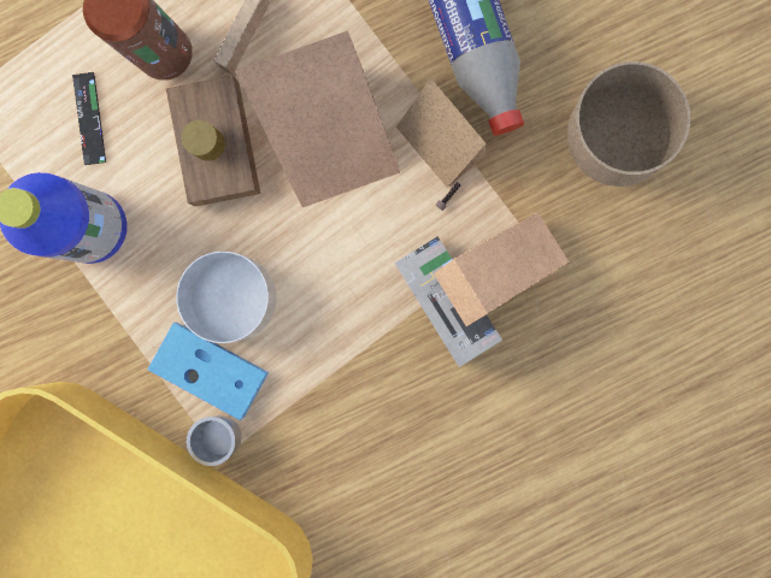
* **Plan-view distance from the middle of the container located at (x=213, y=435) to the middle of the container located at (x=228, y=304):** 12.8 centimeters
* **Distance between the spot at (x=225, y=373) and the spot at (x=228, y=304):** 6.5 centimeters
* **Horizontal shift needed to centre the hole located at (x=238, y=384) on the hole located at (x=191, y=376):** 4.4 centimeters
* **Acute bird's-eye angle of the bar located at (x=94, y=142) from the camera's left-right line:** 82°
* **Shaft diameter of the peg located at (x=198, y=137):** 3.1 centimeters
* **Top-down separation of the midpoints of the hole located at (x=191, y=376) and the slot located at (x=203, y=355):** 2.2 centimeters
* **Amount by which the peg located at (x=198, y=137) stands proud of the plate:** 3.0 centimeters
